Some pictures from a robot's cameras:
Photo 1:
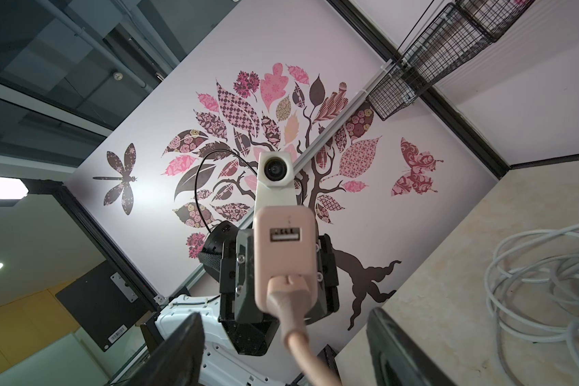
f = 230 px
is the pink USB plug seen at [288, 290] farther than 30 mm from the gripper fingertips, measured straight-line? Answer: No.
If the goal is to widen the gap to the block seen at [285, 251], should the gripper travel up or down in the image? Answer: Down.
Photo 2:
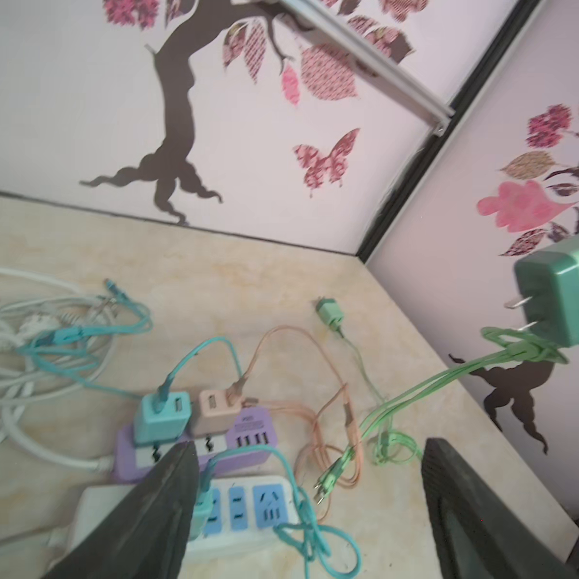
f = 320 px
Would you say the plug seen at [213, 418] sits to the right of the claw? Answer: No.
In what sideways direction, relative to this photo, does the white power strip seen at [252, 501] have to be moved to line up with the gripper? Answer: Right.
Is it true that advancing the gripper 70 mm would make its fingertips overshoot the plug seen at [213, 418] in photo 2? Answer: No.
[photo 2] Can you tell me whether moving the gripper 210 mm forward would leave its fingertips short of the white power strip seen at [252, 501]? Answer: No.
